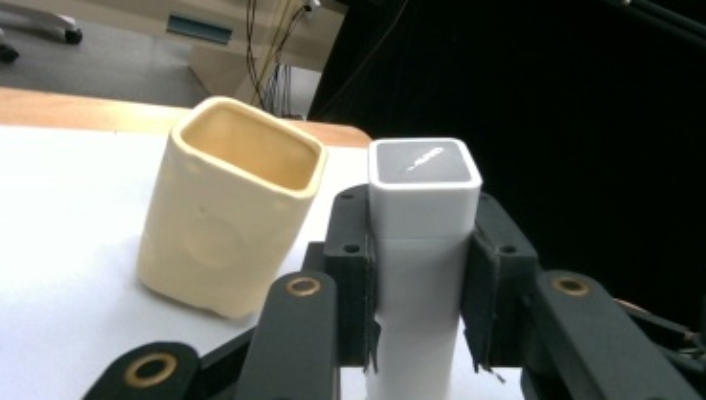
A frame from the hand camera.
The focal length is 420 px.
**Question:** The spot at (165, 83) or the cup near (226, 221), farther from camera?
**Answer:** The spot at (165, 83)

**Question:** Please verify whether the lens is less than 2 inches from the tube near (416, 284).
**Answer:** No

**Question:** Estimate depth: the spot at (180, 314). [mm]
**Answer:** 261 millimetres

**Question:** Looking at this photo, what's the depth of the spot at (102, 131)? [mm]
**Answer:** 403 millimetres

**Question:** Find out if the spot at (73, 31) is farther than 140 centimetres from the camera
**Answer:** Yes

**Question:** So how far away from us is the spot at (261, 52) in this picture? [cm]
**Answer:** 161.2 centimetres

